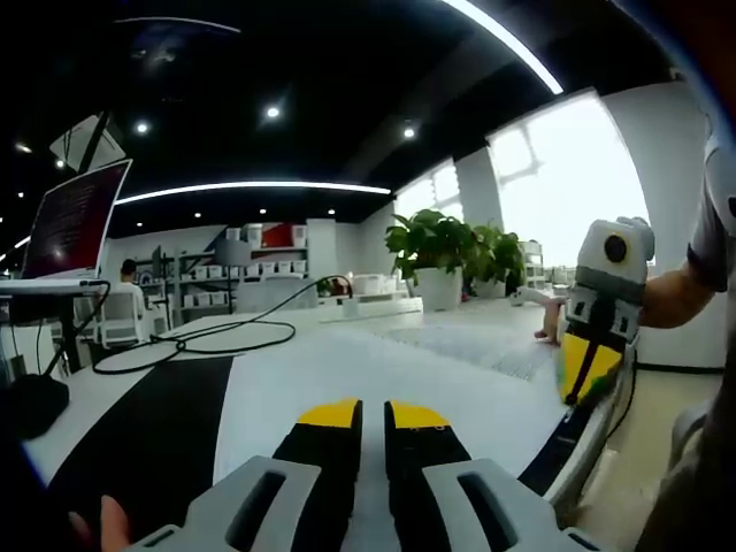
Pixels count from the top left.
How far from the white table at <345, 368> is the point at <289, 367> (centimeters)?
roughly 6.4 cm
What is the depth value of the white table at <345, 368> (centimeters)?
roughly 22.9 cm
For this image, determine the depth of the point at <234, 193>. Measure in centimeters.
roughly 391.4 cm
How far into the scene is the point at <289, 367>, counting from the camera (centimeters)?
roughly 24.1 cm
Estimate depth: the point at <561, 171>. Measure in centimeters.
roughly 171.5 cm
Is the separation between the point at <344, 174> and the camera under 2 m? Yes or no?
no
